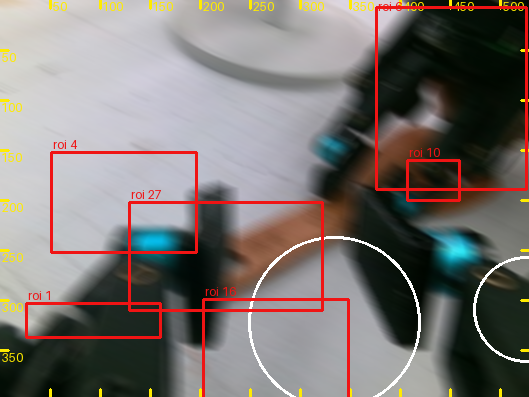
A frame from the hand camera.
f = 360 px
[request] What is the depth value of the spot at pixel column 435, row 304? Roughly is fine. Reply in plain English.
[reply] Roughly 7 inches.
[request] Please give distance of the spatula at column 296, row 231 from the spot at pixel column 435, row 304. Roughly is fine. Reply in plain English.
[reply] I'd say 3 inches.
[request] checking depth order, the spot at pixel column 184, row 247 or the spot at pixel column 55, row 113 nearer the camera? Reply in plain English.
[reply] The spot at pixel column 184, row 247 sits closer.
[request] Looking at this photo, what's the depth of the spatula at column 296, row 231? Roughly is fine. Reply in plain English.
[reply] About 8 inches from the camera.
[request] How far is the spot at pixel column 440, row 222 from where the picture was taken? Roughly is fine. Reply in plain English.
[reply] It's roughly 9 inches from the lens.
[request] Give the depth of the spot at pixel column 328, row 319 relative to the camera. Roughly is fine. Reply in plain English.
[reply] 7 inches or so.
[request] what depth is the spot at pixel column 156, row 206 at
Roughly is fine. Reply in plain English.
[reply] Approximately 8 inches.
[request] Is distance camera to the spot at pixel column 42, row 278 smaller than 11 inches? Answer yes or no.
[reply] Yes.
